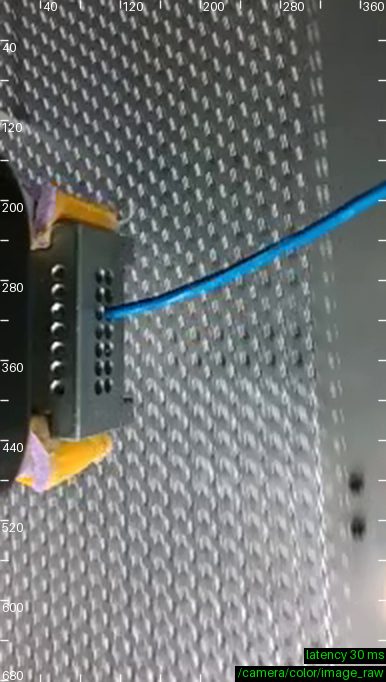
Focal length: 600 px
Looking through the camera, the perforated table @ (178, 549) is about 474 millimetres away.
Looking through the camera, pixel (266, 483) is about 450 millimetres away.
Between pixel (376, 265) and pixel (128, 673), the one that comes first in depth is pixel (376, 265).
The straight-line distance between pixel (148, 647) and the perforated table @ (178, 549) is 84 millimetres.
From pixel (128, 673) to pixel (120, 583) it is 70 millimetres.
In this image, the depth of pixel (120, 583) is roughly 494 millimetres.
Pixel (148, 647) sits 484 millimetres from the camera.
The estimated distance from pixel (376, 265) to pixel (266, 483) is 177 millimetres.
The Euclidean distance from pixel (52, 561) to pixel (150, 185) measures 328 millimetres.
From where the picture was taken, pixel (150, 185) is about 485 millimetres away.
